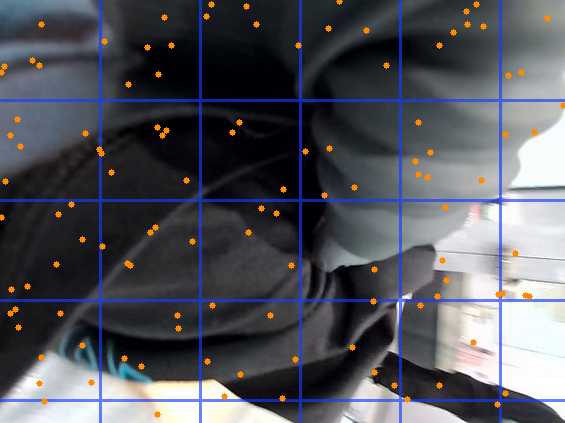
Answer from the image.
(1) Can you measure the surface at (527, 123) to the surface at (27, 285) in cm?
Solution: Going straight from the surface at (527, 123) to the surface at (27, 285) covers 21.8 cm.
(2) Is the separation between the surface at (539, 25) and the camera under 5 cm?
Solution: no
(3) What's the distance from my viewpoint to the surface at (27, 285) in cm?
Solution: The surface at (27, 285) appears at a camera distance of 11.5 cm.
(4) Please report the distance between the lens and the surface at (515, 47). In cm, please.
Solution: The distance from the camera to the surface at (515, 47) is 8.5 cm.
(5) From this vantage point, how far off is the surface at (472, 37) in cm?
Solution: The camera is separated from the surface at (472, 37) by 8.4 cm.
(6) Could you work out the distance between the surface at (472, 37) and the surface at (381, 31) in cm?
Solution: The segment joining the surface at (472, 37) and the surface at (381, 31) has a length of 2.8 cm.
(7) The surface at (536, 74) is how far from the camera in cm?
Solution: Relative to the camera, the surface at (536, 74) sits at a depth of 9.4 cm.
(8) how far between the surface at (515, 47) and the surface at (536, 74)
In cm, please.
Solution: The direct distance between the surface at (515, 47) and the surface at (536, 74) works out to 1.8 cm.
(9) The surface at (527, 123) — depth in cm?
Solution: Along the camera's viewing axis, the surface at (527, 123) is 10.5 cm out.
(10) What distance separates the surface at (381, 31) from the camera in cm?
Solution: The depth of the surface at (381, 31) is 9.3 cm.
